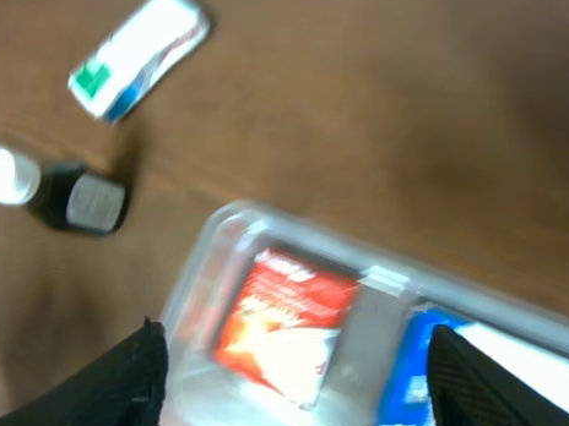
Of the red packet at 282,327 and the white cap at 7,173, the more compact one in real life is the white cap.
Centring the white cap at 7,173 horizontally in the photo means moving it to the right.
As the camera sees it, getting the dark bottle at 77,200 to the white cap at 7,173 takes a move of 2 cm left, 1 cm up and 5 cm back.
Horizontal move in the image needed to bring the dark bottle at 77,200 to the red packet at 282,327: right.
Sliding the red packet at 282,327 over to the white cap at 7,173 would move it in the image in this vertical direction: up.
